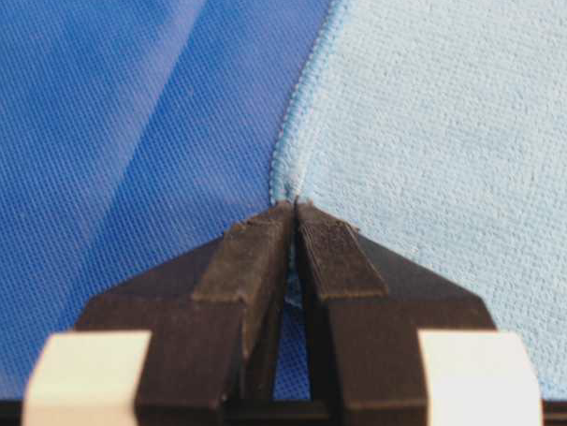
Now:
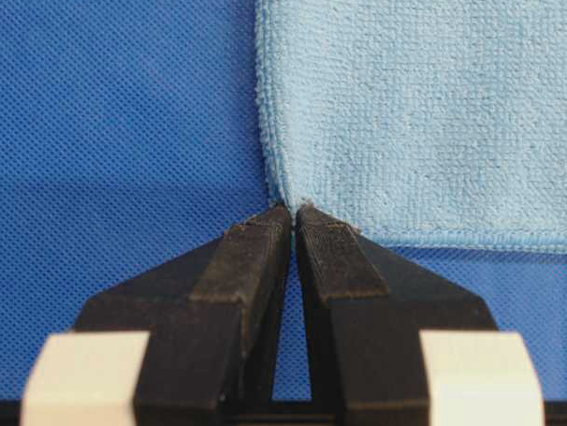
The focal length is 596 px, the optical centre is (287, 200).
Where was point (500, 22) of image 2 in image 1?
out of view
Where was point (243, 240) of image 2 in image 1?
on the gripper
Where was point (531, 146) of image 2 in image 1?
out of view
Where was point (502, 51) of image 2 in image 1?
out of view
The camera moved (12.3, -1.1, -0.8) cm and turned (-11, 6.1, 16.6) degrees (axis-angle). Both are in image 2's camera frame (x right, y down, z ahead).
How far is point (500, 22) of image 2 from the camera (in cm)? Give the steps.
Match in image 1: out of view, so can't triangulate
Depth ≈ 16.5 cm
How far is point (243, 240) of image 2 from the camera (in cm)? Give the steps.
Match in image 1: it moves with the camera, so can't triangulate
Depth ≈ 11.6 cm
